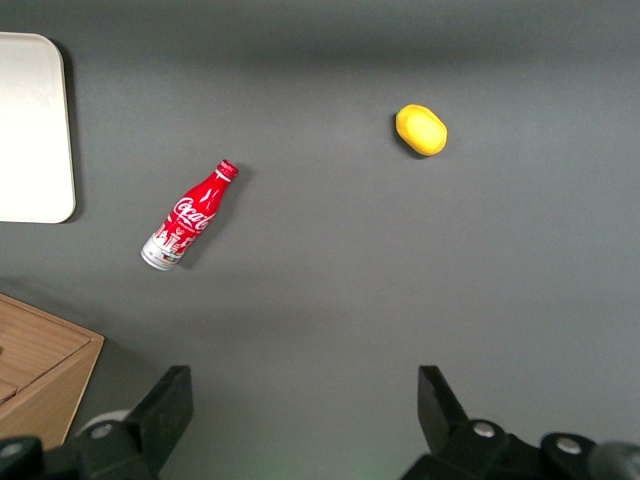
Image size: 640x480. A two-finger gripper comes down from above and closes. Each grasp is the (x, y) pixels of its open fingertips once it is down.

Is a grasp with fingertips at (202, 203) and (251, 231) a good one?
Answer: No

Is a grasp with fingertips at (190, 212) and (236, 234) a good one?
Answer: No

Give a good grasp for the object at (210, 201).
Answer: [[175, 198], [214, 228]]

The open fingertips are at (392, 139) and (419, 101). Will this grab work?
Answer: Yes

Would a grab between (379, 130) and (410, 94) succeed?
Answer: No

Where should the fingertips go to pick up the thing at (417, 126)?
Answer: [[403, 151], [434, 110]]

